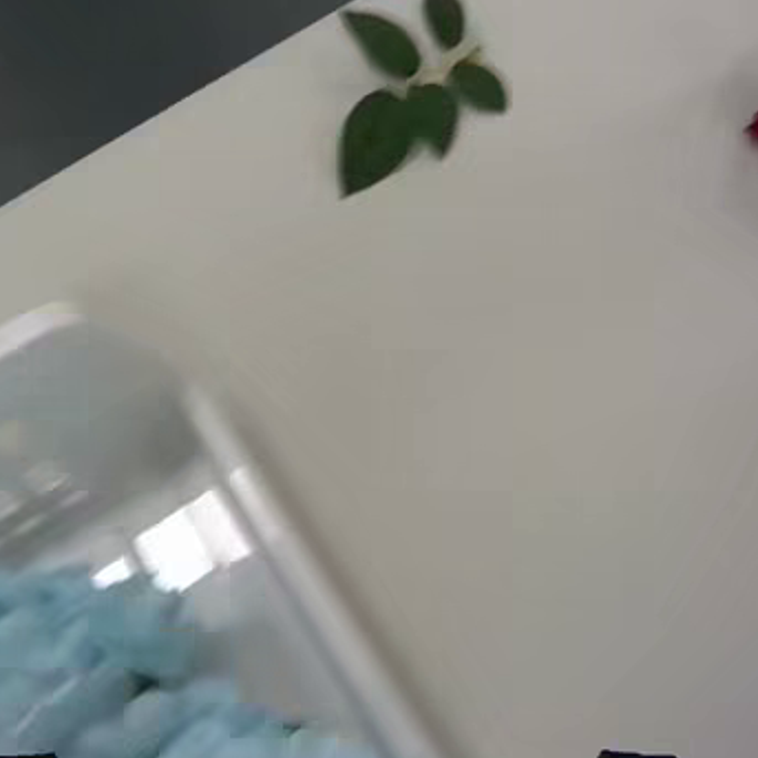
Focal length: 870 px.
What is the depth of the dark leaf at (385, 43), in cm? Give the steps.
True size ≈ 5.5 cm
Opposite edges: (353, 11), (414, 72)
Size in the image = sqrt((414 - 353)^2 + (72 - 11)^2) = 86 px
Depth = focal length * true size / size in the image = 870 * 5.5 / 86 = 55.6 cm
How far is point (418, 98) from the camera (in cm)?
54.3
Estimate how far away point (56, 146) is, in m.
1.719
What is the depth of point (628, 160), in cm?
51.5
